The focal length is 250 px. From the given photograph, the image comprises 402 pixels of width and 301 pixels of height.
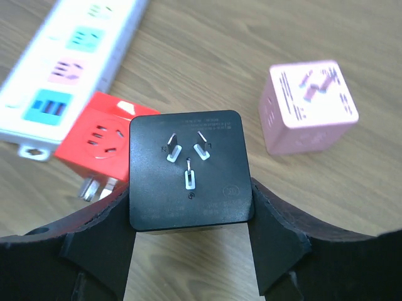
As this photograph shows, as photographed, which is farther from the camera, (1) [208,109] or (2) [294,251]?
(1) [208,109]

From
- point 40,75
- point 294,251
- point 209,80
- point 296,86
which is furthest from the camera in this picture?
point 209,80

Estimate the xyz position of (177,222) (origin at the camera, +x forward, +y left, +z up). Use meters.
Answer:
(0.115, 0.011, -0.032)

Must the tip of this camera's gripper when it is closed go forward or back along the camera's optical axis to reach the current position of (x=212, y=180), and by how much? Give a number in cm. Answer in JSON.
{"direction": "back", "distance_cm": 2.7}

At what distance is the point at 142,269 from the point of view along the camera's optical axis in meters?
0.194

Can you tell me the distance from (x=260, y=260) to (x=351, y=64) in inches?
11.16

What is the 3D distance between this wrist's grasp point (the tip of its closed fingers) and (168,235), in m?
0.078

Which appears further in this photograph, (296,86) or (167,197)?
(296,86)

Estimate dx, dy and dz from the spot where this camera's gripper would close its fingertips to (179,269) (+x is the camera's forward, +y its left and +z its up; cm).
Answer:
(4.6, 1.3, -7.3)

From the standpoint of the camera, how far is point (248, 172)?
0.124m

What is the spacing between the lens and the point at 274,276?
0.085 m

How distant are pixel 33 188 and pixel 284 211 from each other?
21.7cm

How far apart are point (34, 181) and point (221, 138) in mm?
185

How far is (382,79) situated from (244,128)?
0.182 m

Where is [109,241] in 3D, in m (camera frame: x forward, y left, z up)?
(0.099, 0.037, -0.036)

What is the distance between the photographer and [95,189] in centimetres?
21.2

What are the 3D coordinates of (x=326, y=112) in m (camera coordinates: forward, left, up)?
(0.190, -0.096, 0.031)

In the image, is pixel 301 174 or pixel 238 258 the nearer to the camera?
pixel 238 258

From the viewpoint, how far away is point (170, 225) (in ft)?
0.376

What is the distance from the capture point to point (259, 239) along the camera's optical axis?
0.359ft

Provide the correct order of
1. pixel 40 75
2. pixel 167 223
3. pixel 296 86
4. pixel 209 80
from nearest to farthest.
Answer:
pixel 167 223
pixel 296 86
pixel 40 75
pixel 209 80

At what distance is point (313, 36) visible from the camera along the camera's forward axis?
309mm

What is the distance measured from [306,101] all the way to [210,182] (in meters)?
0.120

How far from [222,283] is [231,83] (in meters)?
0.196

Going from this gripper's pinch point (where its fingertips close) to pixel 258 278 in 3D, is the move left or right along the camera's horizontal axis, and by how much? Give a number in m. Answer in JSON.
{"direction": "right", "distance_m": 0.031}

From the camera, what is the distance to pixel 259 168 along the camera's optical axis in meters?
0.233

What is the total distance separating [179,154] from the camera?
4.97 inches
